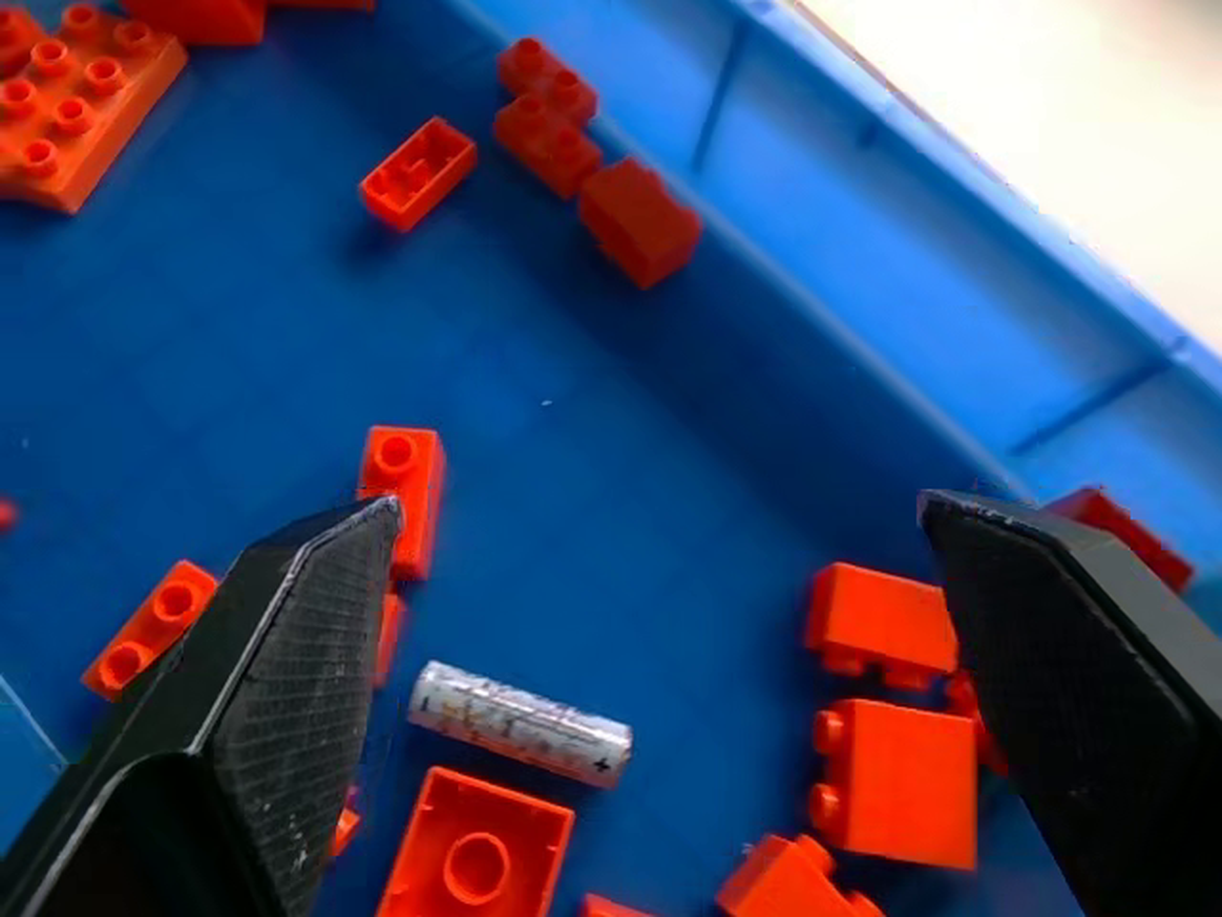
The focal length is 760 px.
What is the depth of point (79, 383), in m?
0.174
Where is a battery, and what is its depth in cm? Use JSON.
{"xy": [520, 723], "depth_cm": 14.7}
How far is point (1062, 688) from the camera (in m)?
0.071
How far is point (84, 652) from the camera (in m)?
0.154
